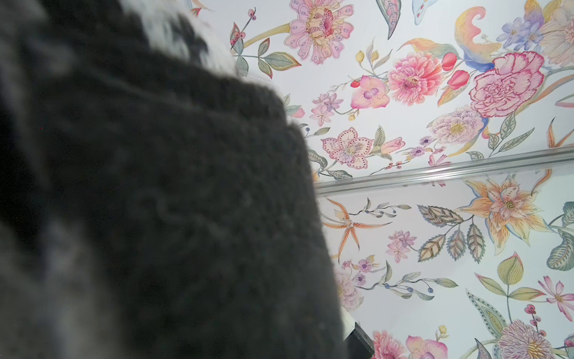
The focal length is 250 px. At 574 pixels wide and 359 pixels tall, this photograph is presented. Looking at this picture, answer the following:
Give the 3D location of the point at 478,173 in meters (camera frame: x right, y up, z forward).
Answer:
(0.592, 0.017, 0.747)

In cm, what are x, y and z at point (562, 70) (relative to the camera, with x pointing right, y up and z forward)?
(61.2, 22.5, 54.0)

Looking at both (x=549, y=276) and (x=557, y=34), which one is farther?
(x=549, y=276)

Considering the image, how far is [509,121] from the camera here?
2.106ft

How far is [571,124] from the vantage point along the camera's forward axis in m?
0.630

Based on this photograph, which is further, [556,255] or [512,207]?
[512,207]

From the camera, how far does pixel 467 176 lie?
75.7 cm

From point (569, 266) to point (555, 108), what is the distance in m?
0.360

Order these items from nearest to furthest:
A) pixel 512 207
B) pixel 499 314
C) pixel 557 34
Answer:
pixel 557 34
pixel 499 314
pixel 512 207

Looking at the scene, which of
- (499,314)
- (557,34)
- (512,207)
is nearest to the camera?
(557,34)

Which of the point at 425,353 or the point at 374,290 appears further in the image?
the point at 374,290

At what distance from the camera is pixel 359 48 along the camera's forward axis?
553mm

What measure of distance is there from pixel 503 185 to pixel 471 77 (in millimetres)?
345

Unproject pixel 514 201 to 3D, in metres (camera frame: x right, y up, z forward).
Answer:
(0.641, -0.058, 0.676)

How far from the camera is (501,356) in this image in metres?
0.506

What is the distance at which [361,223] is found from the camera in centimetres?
78.7

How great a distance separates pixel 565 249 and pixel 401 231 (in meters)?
0.368

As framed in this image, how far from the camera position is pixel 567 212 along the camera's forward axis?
0.619m

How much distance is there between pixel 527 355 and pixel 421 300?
21.1 centimetres

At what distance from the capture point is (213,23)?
53.9 cm

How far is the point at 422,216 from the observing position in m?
0.736

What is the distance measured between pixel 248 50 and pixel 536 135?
2.609 ft

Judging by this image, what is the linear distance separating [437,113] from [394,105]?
118 mm
